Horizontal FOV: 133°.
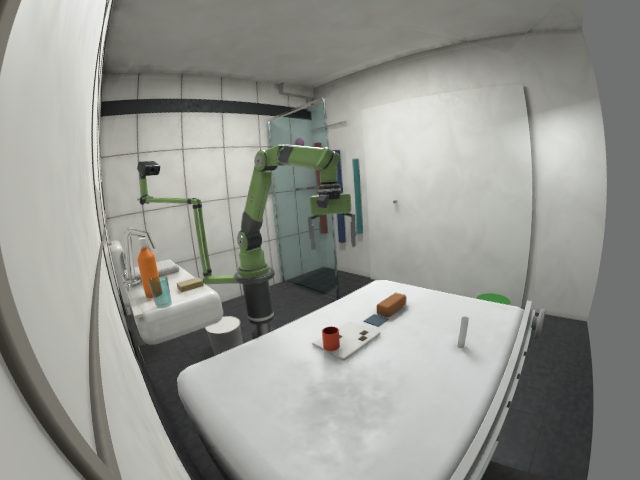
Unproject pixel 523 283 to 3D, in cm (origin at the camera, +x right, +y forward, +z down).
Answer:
(193.4, 210.9, 41.3)

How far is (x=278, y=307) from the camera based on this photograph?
2913 mm

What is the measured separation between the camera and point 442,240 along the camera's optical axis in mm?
2694

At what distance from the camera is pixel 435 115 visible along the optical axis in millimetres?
2440

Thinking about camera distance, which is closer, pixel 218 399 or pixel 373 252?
pixel 218 399

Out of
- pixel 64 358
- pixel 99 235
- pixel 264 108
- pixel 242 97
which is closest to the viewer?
pixel 64 358

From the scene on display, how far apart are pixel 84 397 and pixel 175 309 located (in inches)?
32.84

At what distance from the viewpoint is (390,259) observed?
322.9 cm

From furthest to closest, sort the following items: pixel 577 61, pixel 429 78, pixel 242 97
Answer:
pixel 242 97
pixel 429 78
pixel 577 61

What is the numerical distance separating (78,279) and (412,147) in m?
3.004

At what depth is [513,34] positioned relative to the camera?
162.3 cm

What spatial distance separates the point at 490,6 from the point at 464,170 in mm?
1570

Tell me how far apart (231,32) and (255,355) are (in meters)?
2.452

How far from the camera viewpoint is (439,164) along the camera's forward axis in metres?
2.546

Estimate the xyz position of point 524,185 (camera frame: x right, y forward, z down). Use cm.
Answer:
(182.5, 196.3, -48.6)

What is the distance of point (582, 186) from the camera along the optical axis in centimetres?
158.0

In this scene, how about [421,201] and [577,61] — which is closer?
[577,61]

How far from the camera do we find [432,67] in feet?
7.689

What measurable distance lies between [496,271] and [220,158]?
317.2 centimetres

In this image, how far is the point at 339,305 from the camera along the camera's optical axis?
3.140 ft

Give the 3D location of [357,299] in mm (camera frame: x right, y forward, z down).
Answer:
(138, 994, 219)

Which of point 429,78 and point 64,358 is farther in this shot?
point 429,78

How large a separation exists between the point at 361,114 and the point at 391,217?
1.301m
